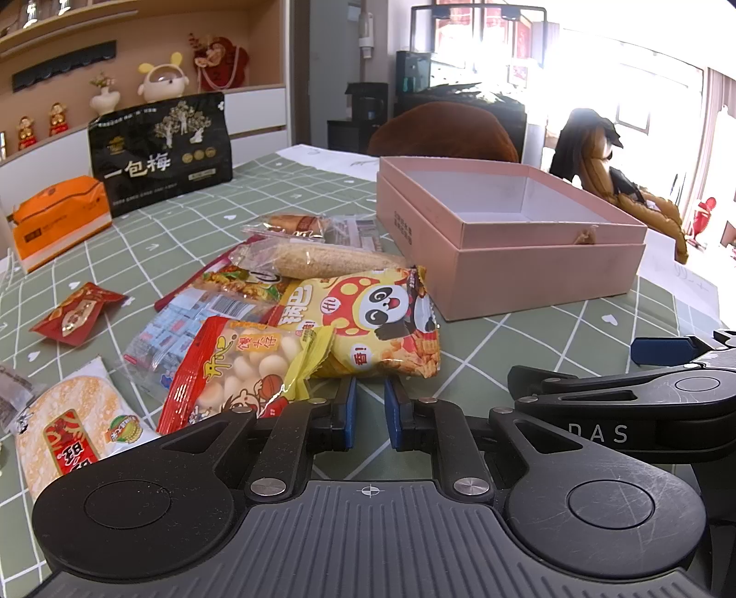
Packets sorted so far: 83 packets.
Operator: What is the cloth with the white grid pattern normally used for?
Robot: It is normally used to cover and protect the surface of a table.
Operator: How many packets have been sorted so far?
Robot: A total of 83 packets have been sorted so far.
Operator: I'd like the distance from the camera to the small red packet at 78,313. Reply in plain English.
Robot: 19.3 cm from the camera.
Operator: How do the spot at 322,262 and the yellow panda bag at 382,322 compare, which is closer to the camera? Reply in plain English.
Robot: The yellow panda bag is closest.
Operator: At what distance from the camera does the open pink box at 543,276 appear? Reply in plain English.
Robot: Maybe 21.3 cm.
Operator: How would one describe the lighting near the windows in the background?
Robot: Very bright and overexposed.
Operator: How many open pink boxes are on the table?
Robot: There is one open pink box on the table.
